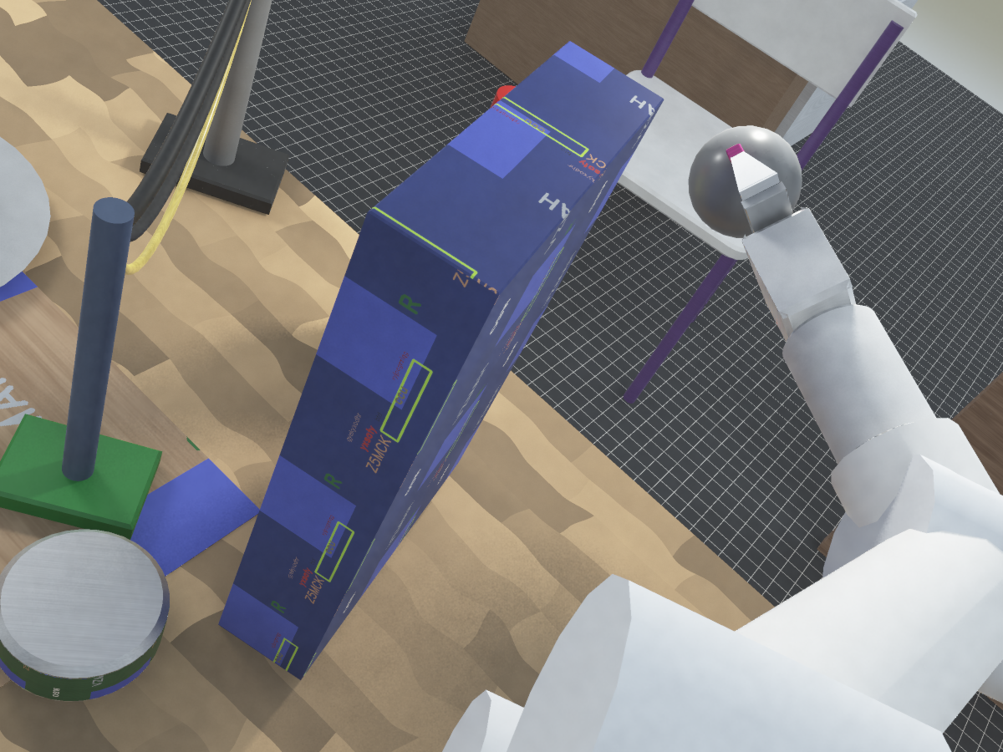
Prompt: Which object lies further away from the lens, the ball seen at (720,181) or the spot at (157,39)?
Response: The spot at (157,39)

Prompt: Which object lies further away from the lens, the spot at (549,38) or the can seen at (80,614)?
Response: The spot at (549,38)

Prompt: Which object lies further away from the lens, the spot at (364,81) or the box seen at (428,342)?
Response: The spot at (364,81)

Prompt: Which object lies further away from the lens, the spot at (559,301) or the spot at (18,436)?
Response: The spot at (559,301)

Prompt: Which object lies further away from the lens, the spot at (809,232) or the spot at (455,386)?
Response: The spot at (809,232)

